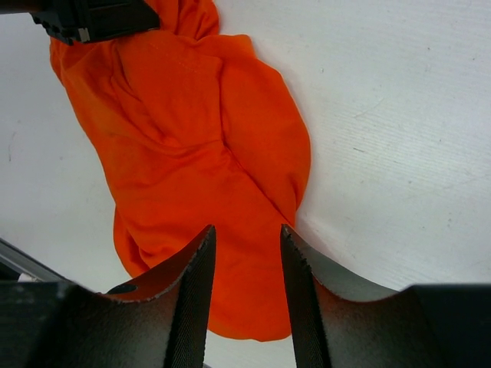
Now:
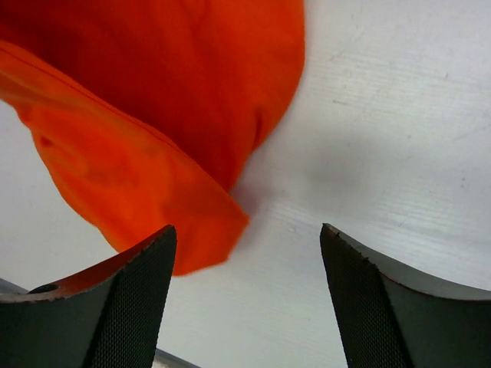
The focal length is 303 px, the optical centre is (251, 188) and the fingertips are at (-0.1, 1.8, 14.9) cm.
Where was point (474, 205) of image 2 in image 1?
[457, 241]
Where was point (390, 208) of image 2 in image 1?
[391, 238]
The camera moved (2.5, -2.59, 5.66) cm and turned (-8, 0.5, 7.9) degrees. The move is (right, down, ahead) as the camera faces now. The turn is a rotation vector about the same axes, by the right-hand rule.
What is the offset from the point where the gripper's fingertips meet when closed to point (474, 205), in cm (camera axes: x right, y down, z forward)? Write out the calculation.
Same point in image 1: (457, 241)
Lens distortion: small
Without the rotation = (457, 241) rotated by (8, -0.5, -7.9) degrees = (454, 170)
Disparity in y = 170 - 205 = -35 px
Pixels from centre = 170 - 188 = -18 px
Depth = (focal length * move down - pixels from centre * move ahead) / disparity = (303 * (-2.59) - (-18) * 5.66) / (-35) = (-784.77 - (-101.88)) / (-35) = -682.89 / (-35) = 19.5 cm
Right of the camera ≈ 14.6 cm
Down from the camera ≈ 1.1 cm
Offset = (right, down, depth) - fingertips = (14.6, 1.1, 19.5) - (-0.1, 1.8, 14.9) = (14.7, -0.7, 4.6) cm
If I closed now, would that point be between the fingertips? no
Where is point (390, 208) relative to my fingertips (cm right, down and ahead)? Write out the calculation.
Same point in image 1: (391, 238)
Lens distortion: small
Without the rotation = (391, 238) rotated by (8, -0.5, -7.9) degrees = (389, 176)
Disparity in y = 176 - 208 = -32 px
Pixels from centre = 176 - 188 = -12 px
Depth = (focal length * move down - pixels from centre * move ahead) / disparity = (303 * (-2.59) - (-12) * 5.66) / (-32) = (-784.77 - (-67.92)) / (-32) = -716.85 / (-32) = 22.4 cm
Right of the camera = (x - centre x) * depth / focal length = (390 - 251) * 22.4 / 303 = 10.3 cm
Down from the camera = (y - centre y) * depth / focal length = (208 - 188) * 22.4 / 303 = 1.5 cm
Offset = (right, down, depth) - fingertips = (10.3, 1.5, 22.4) - (-0.1, 1.8, 14.9) = (10.4, -0.3, 7.5) cm
If I closed now, would that point be between the fingertips? no
